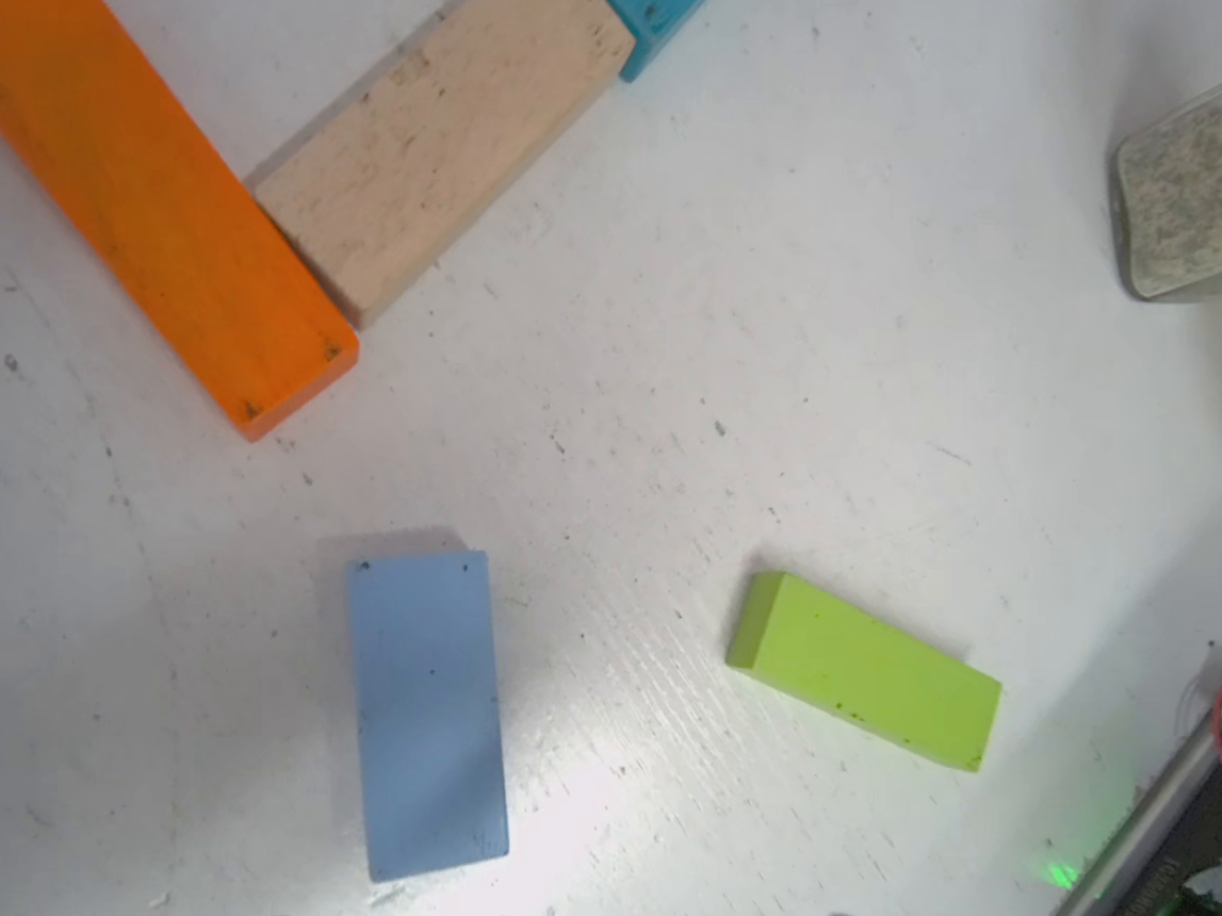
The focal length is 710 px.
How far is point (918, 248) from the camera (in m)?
0.20
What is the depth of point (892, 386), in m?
0.20
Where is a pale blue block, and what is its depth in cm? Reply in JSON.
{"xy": [425, 716], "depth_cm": 14.7}
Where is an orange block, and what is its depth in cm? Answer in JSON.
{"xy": [117, 170], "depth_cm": 12.6}
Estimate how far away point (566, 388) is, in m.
0.17
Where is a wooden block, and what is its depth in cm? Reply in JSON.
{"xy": [441, 126], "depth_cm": 15.1}
